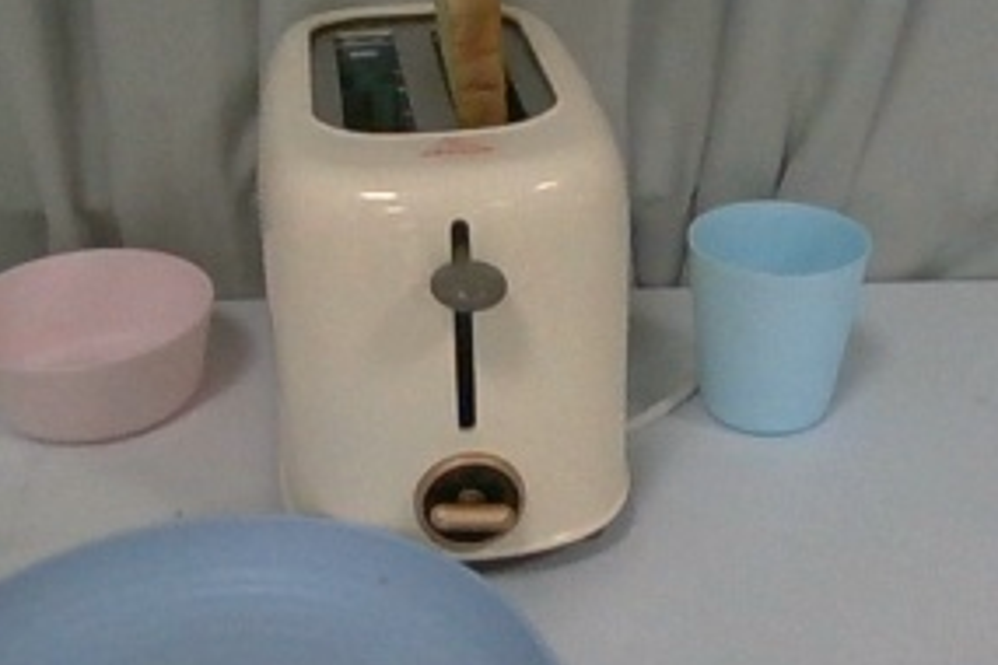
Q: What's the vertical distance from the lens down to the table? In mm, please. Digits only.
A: 338
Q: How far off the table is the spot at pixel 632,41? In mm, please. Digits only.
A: 141
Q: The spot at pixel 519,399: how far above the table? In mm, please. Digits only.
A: 82
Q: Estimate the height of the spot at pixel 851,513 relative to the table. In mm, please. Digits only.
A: 0
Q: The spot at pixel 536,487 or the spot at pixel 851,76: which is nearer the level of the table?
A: spot at pixel 536,487
